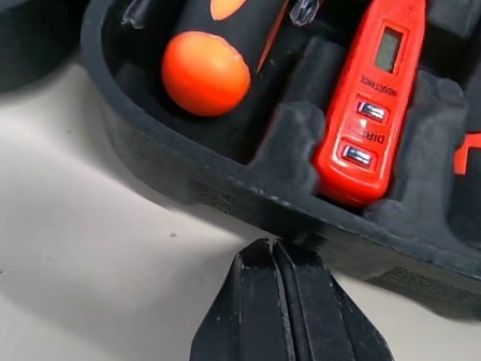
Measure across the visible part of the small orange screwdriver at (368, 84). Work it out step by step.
Actual span ≈ 1.7 cm
Endpoints: (339, 77), (411, 96)
Apparent span = sqrt((411 - 339)^2 + (96 - 77)^2) = 74 px
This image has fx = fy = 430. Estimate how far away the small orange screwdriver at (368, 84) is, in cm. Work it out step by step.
Depth = focal length * actual span / apparent span = 430 * 1.7 / 74 = 9.9 cm
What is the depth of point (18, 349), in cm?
8.6
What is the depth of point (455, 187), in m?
0.10
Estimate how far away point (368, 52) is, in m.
0.10
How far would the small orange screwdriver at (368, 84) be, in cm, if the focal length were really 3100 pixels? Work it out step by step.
Depth = focal length * actual span / apparent span = 3100 * 1.7 / 74 = 71.2 cm
